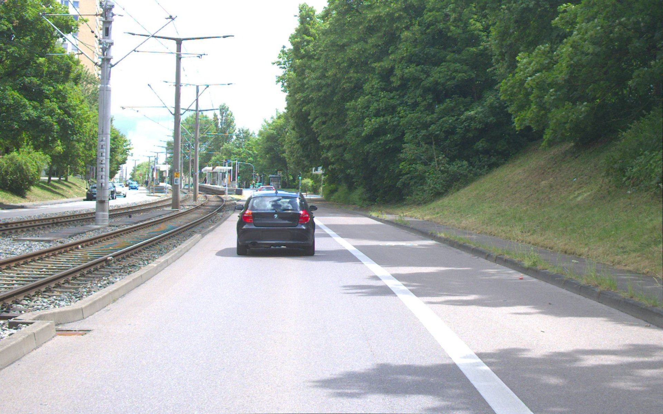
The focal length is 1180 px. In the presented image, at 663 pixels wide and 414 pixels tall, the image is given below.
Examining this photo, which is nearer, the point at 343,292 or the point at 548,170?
the point at 343,292

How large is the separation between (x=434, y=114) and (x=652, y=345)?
49.0m

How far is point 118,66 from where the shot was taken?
39977 millimetres

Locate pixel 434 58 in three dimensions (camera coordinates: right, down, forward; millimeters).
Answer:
(5580, -7566, 62506)

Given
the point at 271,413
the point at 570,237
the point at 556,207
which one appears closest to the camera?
the point at 271,413

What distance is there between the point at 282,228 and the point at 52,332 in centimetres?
1360

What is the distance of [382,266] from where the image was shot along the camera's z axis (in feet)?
75.0

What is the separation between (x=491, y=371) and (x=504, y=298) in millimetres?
6403

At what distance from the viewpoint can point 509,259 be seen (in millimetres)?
23070

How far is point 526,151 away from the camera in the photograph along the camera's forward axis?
58474mm

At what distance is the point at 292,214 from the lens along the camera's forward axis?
24744 millimetres

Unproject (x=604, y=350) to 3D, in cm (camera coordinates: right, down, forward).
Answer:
(261, 139, 1120)

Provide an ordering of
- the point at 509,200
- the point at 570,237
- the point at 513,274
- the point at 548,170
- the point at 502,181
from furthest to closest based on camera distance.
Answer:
the point at 502,181 > the point at 548,170 > the point at 509,200 > the point at 570,237 > the point at 513,274

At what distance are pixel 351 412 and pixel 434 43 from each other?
182 ft

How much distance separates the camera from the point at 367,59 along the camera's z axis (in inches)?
2634

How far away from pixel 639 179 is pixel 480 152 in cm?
2848

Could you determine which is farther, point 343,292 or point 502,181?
point 502,181

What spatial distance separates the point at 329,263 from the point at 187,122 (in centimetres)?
4758

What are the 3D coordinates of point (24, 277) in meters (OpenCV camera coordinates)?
(-4.88, 1.19, 18.92)

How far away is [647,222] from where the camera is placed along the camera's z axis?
81.5ft

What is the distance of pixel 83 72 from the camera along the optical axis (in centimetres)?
6909

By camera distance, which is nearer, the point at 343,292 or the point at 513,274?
the point at 343,292

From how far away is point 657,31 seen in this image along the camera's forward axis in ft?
95.2
